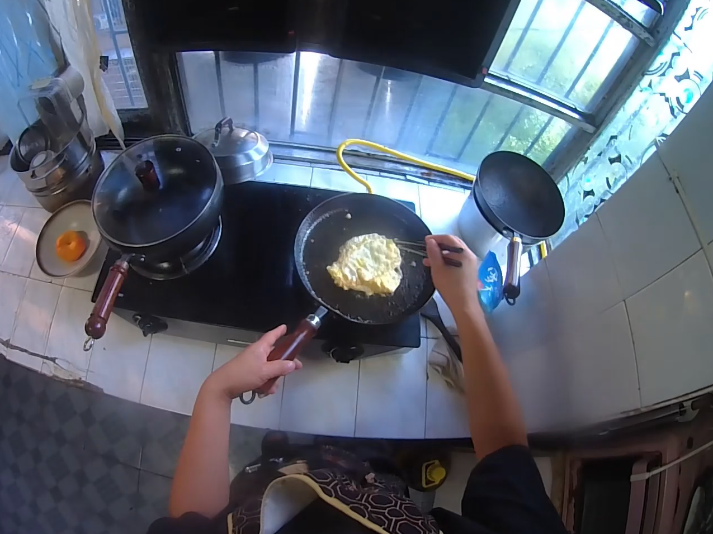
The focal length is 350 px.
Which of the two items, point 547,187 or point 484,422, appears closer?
point 484,422

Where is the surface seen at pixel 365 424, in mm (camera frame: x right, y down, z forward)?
(23, 320, 650)

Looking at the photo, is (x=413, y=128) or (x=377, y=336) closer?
(x=377, y=336)

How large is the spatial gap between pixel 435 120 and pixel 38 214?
4.010ft

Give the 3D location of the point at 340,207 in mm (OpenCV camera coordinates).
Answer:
(-33, -128, 734)

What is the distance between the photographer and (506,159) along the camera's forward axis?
33.43 inches

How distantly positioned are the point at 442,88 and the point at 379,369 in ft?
2.34

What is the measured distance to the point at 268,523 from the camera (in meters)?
0.25

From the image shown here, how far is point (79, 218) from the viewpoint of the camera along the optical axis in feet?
2.19

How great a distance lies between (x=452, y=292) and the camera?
0.47m

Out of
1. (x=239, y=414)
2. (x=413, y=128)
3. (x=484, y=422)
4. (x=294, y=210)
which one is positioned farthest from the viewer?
(x=413, y=128)

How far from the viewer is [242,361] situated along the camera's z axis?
430mm

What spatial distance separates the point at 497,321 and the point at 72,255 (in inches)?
39.32

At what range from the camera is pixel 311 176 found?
89.7 cm

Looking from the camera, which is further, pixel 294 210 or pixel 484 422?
pixel 294 210

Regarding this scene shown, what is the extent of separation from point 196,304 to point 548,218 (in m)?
0.85

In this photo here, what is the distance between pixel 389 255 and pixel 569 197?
61.0 cm

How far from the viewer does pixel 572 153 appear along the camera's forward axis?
0.83 meters

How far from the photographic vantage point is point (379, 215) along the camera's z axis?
74.3cm

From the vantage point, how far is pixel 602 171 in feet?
2.36

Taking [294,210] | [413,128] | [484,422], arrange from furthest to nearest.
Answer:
[413,128]
[294,210]
[484,422]

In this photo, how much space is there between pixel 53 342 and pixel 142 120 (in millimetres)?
671

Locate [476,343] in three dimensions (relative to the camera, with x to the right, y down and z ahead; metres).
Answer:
(0.162, 0.102, 0.436)
